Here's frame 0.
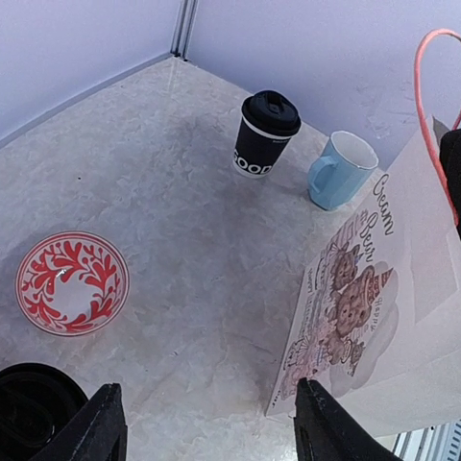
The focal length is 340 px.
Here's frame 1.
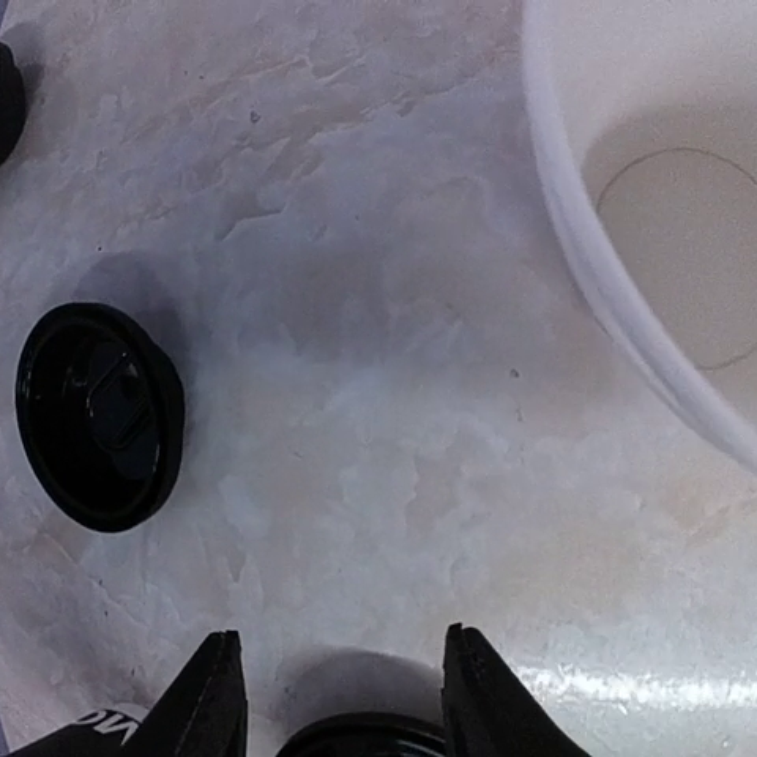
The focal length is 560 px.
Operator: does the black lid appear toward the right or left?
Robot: left
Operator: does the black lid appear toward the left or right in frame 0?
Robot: left
